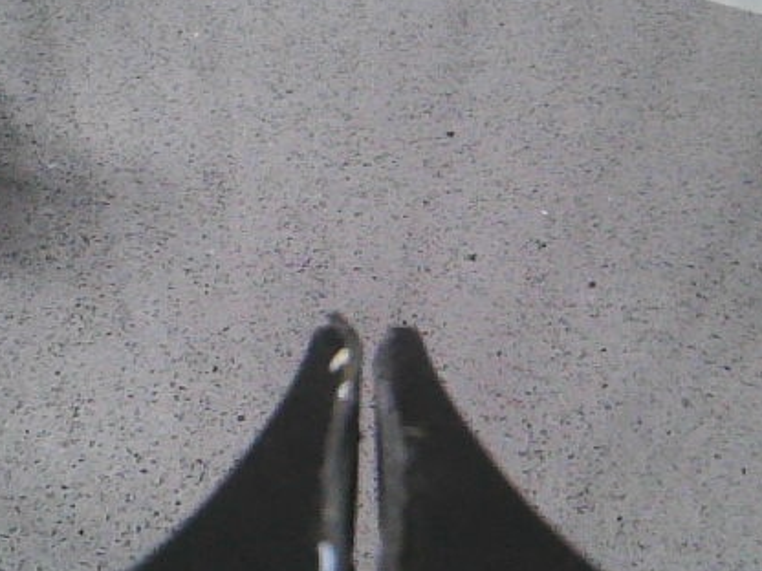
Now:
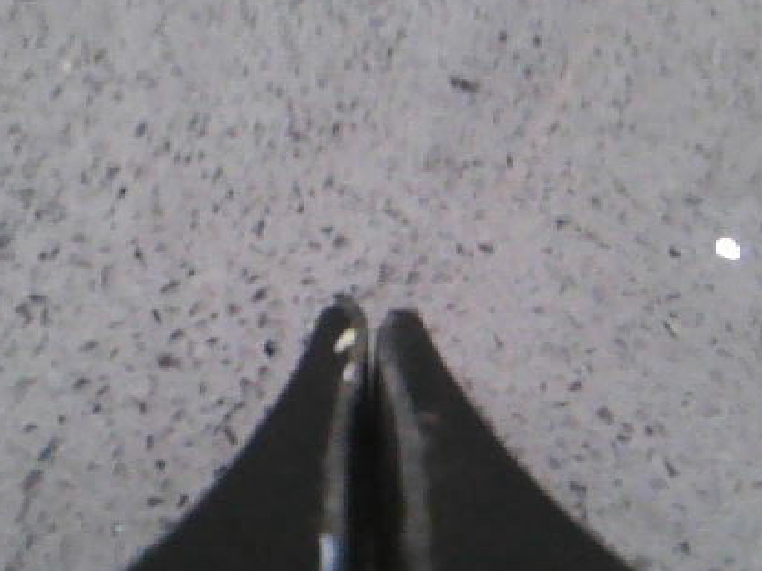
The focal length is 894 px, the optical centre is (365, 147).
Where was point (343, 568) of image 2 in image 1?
on the gripper
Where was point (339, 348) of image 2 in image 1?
on the gripper
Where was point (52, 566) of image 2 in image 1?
out of view
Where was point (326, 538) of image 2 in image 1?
on the gripper
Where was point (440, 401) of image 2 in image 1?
on the gripper
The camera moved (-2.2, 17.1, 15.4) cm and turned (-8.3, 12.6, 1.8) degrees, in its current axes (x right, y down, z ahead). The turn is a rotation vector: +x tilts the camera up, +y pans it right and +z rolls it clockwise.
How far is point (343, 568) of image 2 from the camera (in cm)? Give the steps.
Same point in image 1: it moves with the camera, so can't triangulate
Depth: about 8.1 cm
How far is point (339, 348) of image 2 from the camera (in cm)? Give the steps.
Same point in image 1: it moves with the camera, so can't triangulate
Depth: about 10.5 cm
